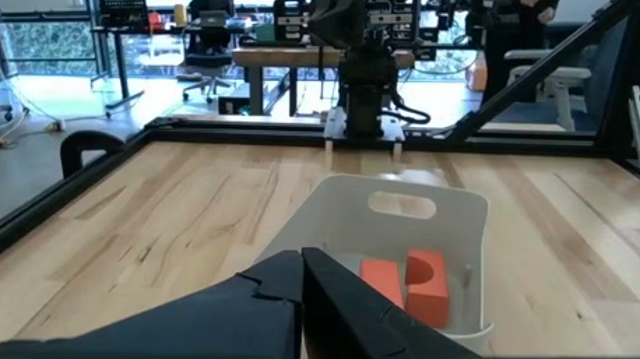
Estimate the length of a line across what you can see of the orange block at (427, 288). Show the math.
Real size: about 3.0 cm
Endpoints: (407, 290), (446, 288)
Size in the image = sqrt((446 - 407)^2 + (290 - 288)^2) = 39 px
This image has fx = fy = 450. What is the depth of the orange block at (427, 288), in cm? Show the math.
Distance = focal length * real size / size in the image = 450 * 3.0 / 39 = 34.6 cm
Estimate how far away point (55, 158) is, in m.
3.229
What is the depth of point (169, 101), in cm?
431.6
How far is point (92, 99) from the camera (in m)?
4.443
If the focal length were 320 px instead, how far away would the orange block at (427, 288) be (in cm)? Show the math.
Distance = focal length * real size / size in the image = 320 * 3.0 / 39 = 24.6 cm
